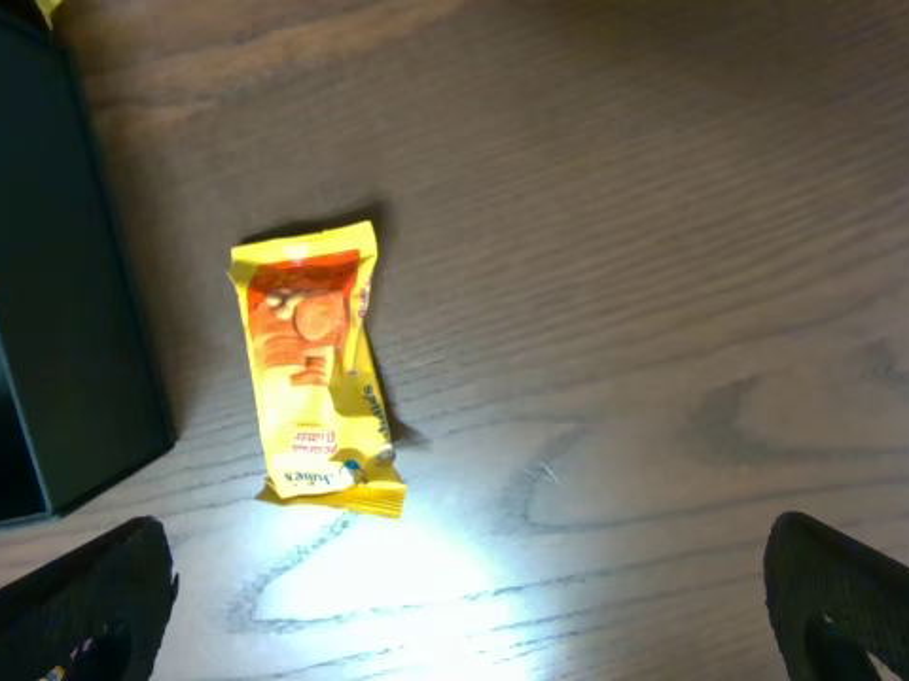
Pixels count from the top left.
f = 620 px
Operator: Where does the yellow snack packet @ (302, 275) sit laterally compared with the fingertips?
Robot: I'd say 0.064 metres to the left.
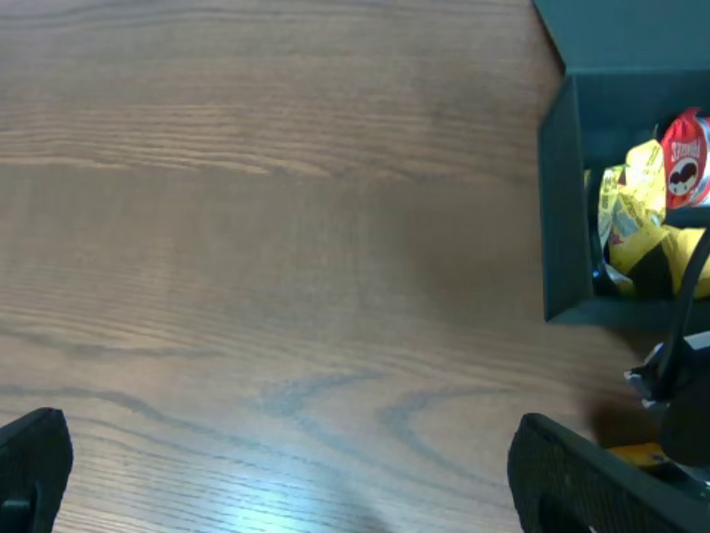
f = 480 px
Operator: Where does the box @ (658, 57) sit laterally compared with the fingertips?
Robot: I'd say 0.280 metres to the right.
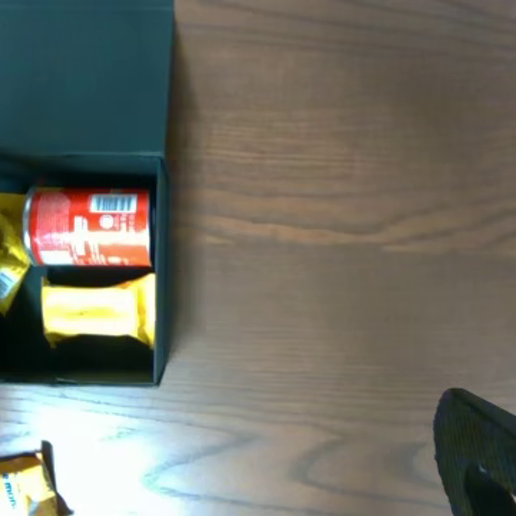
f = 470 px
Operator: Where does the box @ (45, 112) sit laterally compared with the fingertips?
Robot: I'd say 0.131 metres to the left.
